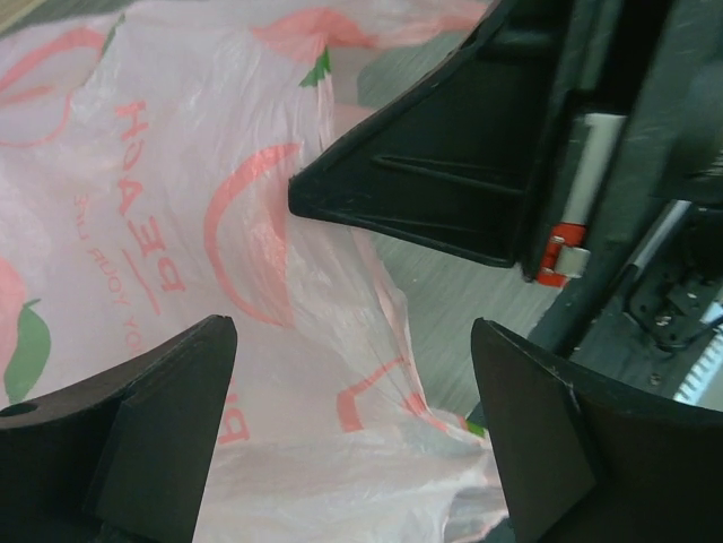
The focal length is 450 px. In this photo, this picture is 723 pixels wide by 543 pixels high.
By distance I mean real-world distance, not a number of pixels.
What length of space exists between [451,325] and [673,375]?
0.219 metres

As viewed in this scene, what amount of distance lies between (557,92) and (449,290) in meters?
0.271

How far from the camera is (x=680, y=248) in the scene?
40.7cm

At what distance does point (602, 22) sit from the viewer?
9.8cm

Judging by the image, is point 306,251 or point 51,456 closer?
point 51,456

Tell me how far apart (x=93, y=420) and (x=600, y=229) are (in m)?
0.119

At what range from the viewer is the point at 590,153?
0.107m

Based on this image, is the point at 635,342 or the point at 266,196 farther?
the point at 635,342

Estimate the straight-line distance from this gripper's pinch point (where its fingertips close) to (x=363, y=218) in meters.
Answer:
0.038

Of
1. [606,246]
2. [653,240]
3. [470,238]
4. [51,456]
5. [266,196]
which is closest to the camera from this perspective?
[51,456]

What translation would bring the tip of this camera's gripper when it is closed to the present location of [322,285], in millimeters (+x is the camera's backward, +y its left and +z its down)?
(-31, 13, -13)

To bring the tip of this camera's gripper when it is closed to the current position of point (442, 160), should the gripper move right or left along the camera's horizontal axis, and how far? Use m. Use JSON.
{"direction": "right", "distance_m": 0.027}

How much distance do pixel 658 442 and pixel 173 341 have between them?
0.107m

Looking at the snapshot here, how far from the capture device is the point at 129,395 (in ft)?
0.272

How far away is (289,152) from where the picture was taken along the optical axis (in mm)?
170

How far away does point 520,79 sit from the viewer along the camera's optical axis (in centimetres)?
11.7

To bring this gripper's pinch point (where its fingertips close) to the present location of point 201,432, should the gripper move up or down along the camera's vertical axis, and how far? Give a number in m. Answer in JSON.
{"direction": "down", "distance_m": 0.025}

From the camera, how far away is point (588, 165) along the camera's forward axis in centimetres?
10.9

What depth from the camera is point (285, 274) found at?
0.589ft

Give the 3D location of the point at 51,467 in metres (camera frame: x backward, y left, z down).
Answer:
(-0.061, 0.043, 0.027)

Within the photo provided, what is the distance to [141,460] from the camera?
0.086 meters

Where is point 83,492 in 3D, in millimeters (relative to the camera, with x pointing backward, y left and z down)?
(-68, 43, 34)

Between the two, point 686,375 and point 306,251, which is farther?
point 686,375

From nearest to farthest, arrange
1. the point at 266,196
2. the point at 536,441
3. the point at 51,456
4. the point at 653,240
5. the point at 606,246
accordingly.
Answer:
1. the point at 51,456
2. the point at 536,441
3. the point at 606,246
4. the point at 266,196
5. the point at 653,240

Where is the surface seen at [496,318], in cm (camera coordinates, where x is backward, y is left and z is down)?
(-37.8, -11.4, 3.8)

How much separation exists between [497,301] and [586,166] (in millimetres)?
281

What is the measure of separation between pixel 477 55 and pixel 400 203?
0.160 ft
